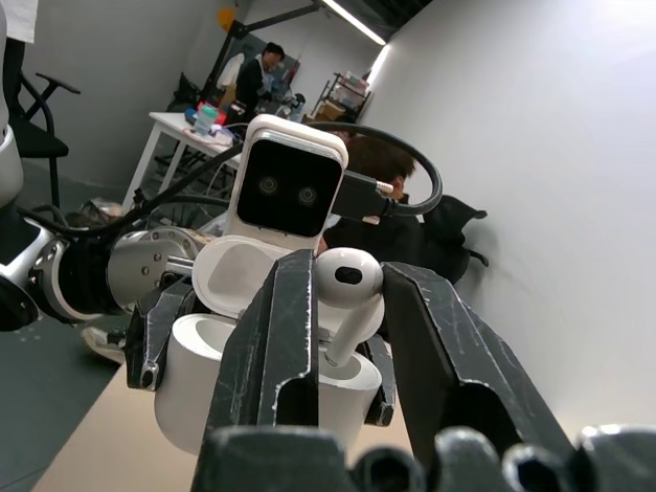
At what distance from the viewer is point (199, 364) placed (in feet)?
0.330

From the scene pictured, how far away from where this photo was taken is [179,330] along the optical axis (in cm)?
10.9

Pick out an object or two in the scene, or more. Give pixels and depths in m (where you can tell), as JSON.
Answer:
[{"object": "earbud", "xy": [348, 283], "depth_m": 0.100}, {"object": "person", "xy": [250, 75]}]

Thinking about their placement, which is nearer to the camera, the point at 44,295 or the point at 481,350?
the point at 481,350

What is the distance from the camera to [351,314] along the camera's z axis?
0.111 metres

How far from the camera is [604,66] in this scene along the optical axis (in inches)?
45.49

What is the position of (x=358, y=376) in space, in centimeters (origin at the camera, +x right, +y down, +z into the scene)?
(0.8, 3.6, 11.6)

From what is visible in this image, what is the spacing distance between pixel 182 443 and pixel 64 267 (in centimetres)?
24.0

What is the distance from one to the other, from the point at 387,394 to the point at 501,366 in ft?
0.213

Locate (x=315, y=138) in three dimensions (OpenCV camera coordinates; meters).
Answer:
(-0.005, -0.044, 0.170)

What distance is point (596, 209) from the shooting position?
95.6cm

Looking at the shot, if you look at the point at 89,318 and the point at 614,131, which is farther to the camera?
the point at 614,131

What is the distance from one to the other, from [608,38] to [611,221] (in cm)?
63.4

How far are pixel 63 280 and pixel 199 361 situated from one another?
0.247 m

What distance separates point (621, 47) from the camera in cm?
111.4

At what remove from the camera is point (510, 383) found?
0.201ft

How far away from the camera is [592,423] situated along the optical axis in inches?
29.66
